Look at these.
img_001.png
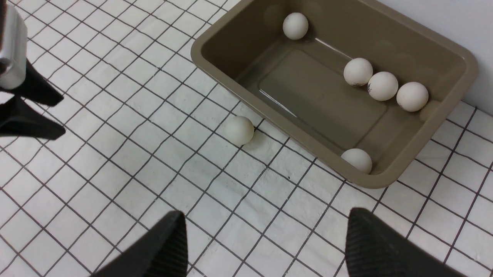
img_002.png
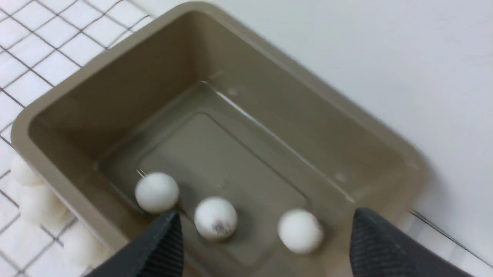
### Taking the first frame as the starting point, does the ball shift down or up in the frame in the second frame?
Down.

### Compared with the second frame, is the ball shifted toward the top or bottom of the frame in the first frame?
Top.

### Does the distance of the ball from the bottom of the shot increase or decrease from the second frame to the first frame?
Increase.

